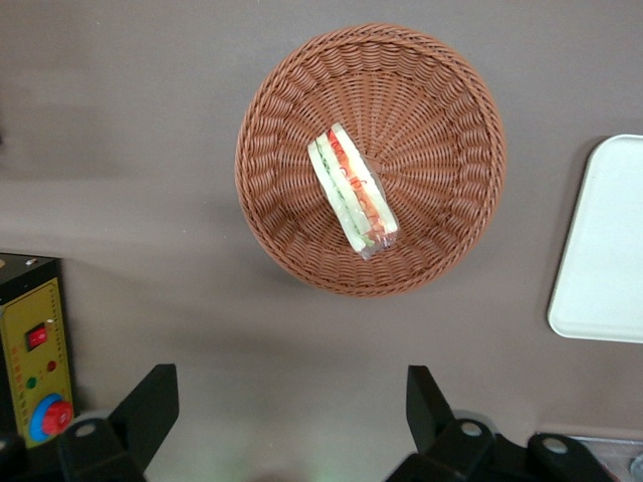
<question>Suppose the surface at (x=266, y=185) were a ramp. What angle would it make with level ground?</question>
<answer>approx. 58°</answer>
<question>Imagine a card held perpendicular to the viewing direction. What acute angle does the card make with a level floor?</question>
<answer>approx. 16°</answer>
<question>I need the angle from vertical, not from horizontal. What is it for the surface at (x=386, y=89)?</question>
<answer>approx. 84°</answer>
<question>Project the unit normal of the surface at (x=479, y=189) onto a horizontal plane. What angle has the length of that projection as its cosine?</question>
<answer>approx. 26°</answer>
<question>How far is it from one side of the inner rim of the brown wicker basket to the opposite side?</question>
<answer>approx. 27.3cm</answer>
